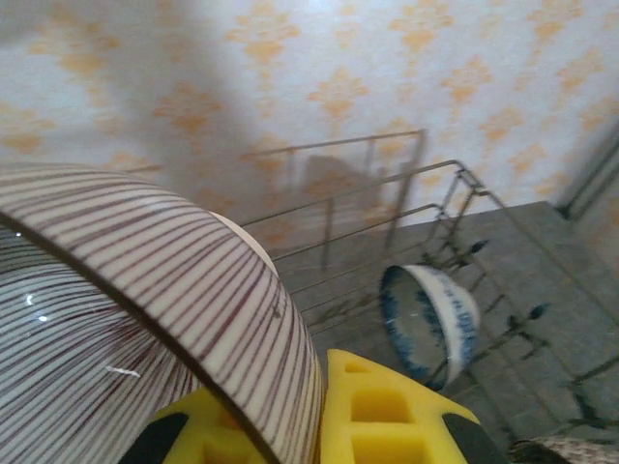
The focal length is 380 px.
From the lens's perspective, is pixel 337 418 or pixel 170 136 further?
pixel 170 136

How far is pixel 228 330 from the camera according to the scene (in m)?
0.053

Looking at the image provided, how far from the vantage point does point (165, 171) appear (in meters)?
0.385

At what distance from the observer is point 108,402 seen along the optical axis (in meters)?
0.114

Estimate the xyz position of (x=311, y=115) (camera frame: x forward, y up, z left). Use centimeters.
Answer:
(38.0, 11.4, 0.2)

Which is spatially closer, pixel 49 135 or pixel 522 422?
pixel 49 135

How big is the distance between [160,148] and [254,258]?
0.332 m

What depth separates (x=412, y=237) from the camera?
1.786 ft

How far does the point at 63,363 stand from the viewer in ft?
0.362

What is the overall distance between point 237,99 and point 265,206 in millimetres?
147

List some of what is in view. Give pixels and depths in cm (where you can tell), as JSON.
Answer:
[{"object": "brown-striped bowl", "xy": [146, 290], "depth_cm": 4.6}, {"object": "blue-and-white bowl", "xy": [430, 319]}]

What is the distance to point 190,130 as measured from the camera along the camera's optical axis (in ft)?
1.173

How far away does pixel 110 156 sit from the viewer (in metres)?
0.356

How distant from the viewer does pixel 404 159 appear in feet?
1.512

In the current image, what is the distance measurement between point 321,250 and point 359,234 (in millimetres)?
63

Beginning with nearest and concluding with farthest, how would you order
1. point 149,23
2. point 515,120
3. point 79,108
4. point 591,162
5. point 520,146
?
point 149,23 → point 79,108 → point 515,120 → point 520,146 → point 591,162

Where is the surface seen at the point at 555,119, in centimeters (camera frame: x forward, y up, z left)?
(47.6, 13.9, -30.8)
